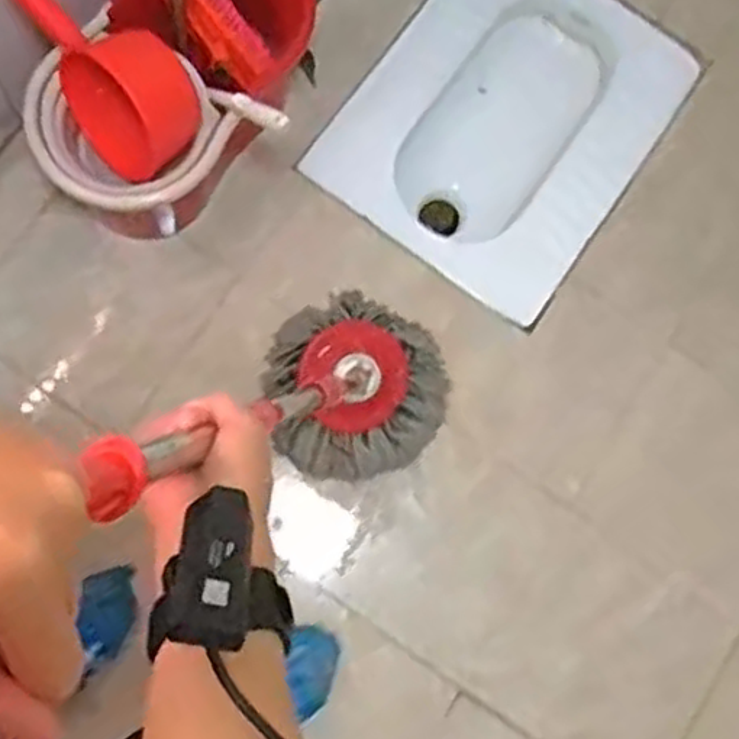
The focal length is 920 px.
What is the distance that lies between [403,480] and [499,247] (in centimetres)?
40.5

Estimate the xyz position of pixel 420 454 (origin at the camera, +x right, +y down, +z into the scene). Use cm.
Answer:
(7.2, 11.9, 131.5)

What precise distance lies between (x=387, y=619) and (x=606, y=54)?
0.935 metres

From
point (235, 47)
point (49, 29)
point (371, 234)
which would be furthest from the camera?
point (371, 234)

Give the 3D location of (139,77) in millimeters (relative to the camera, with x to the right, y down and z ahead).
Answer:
(-283, -360, 1118)

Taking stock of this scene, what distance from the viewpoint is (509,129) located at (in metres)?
1.497

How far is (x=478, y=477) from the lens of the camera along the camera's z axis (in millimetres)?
1303

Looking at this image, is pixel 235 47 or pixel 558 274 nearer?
pixel 235 47

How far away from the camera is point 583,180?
1437 mm

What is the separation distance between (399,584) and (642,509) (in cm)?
35.0

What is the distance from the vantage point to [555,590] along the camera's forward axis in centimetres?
128.1

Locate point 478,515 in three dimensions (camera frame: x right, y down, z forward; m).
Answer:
(0.151, 0.201, 1.295)

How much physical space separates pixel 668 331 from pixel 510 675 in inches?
21.02

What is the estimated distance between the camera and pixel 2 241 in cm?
129.3

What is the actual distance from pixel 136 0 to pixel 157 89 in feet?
0.600

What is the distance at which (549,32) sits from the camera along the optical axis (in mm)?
1463

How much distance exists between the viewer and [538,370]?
1334 millimetres

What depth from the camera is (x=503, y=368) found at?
4.377ft

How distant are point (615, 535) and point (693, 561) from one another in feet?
0.357

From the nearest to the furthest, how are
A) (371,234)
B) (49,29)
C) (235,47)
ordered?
(49,29), (235,47), (371,234)

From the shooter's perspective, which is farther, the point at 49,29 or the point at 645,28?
the point at 645,28

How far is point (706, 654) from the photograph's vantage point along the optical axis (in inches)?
49.95
